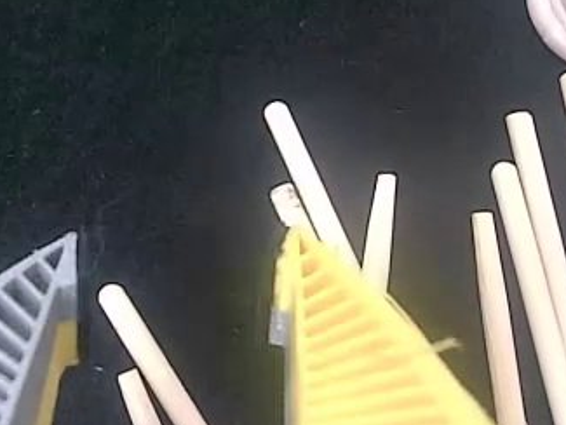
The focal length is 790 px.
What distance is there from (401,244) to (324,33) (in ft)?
0.17

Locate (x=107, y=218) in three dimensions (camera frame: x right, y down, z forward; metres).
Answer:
(-0.037, 0.002, 0.165)

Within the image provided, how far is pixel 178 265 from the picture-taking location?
0.545ft

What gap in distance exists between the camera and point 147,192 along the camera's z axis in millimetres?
168

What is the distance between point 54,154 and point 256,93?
0.156 feet

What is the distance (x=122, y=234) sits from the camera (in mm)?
165

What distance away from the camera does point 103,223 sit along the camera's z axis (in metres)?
0.16

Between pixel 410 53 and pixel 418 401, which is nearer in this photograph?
pixel 418 401

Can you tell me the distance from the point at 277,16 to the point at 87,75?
47 mm

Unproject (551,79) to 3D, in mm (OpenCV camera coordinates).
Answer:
(63, -32, 198)

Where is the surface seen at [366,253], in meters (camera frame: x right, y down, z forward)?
(0.018, 0.009, 0.177)

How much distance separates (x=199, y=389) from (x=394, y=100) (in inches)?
3.11

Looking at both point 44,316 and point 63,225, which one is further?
point 63,225

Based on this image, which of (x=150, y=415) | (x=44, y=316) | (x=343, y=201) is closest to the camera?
(x=44, y=316)

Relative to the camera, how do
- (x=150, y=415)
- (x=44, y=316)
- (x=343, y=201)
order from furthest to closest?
(x=343, y=201)
(x=150, y=415)
(x=44, y=316)

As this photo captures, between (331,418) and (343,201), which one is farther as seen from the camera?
(343,201)

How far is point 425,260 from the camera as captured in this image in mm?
180

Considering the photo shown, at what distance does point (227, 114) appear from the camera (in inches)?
6.96

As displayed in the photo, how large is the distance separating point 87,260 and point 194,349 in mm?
28

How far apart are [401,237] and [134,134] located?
6.2 cm

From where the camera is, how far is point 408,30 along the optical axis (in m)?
0.19

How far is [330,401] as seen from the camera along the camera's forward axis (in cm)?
10.4

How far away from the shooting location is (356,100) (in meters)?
0.18
